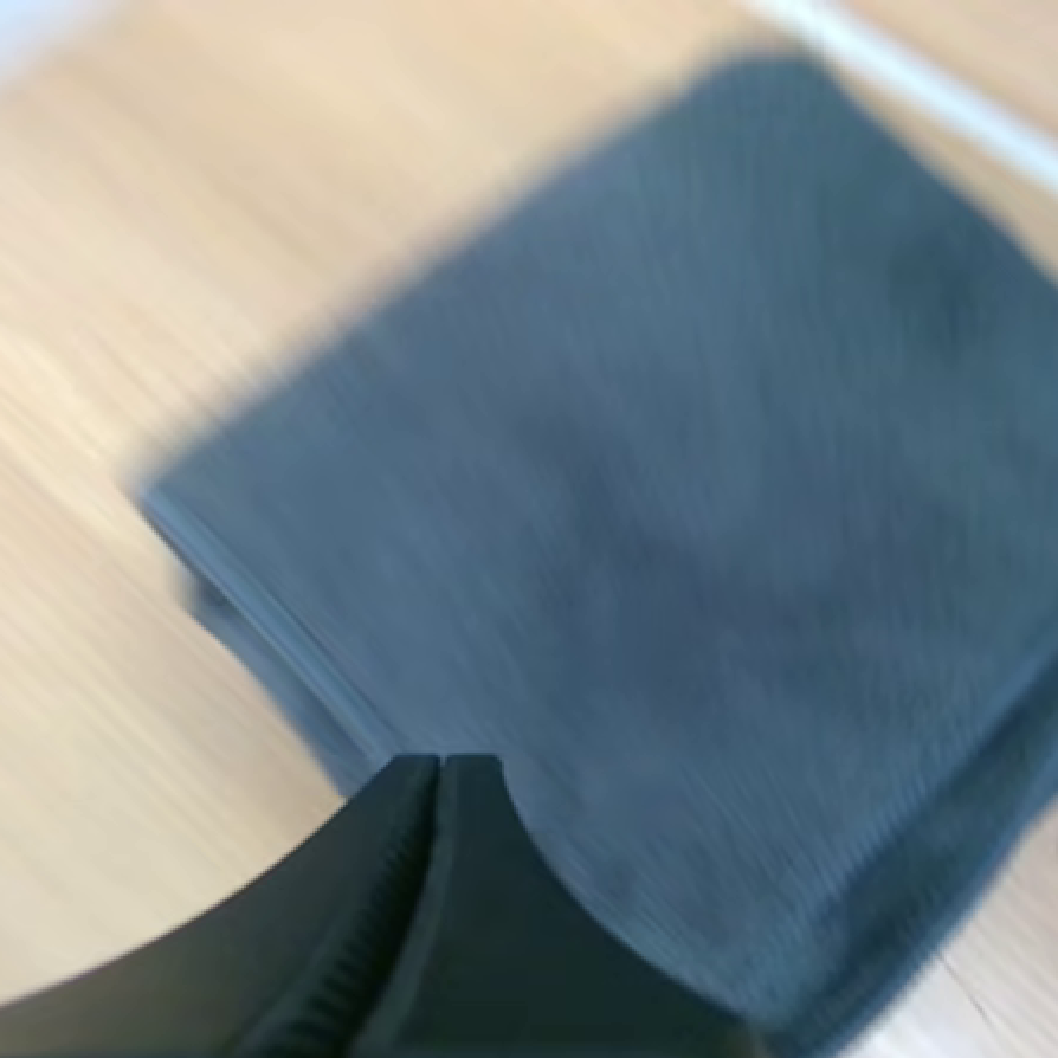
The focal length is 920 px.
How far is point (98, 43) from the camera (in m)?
0.26
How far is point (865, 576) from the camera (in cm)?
18.4
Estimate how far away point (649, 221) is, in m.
0.21
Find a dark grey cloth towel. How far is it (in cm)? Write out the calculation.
Location: (734, 502)
Endpoints: (410, 287), (1037, 809)
Size in pixels = √((1037 - 410)² + (809 - 287)²) = 816 px
Actual size ≈ 17.1 cm
Depth = focal length × actual size / size in pixels = 920 × 17.1 / 816 = 19.3 cm
